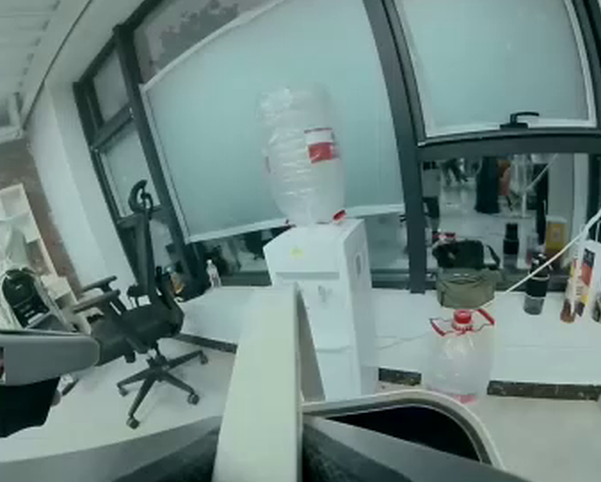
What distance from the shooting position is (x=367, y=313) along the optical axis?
3.437 ft

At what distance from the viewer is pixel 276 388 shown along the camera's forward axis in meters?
0.08

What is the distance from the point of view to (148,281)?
124.3cm

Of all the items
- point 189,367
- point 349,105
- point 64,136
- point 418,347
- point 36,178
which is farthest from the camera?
point 36,178

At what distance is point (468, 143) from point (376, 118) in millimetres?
430

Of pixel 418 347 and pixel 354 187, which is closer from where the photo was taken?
pixel 418 347

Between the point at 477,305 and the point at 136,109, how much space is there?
2.53m

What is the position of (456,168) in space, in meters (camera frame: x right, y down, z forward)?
(0.746, -0.364, 1.226)

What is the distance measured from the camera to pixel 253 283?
1.88 m

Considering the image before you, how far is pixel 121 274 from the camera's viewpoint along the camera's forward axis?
2425 mm

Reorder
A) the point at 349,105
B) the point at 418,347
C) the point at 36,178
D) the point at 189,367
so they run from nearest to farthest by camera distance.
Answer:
the point at 418,347, the point at 349,105, the point at 189,367, the point at 36,178

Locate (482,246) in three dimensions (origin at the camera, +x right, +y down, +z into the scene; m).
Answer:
(1.034, 0.002, 1.405)

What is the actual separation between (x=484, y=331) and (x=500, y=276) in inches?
14.21

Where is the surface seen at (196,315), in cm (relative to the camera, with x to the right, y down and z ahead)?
(-75.8, 53.6, 179.9)

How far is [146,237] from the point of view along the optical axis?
49.62 inches

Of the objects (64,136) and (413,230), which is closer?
(413,230)

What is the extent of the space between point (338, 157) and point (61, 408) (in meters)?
2.34

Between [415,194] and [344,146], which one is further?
[344,146]

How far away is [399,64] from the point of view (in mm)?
1066

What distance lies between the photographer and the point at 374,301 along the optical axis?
135.0 cm

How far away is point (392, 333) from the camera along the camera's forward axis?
1.17m

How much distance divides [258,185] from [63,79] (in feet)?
8.21

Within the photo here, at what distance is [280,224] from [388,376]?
3.462 ft
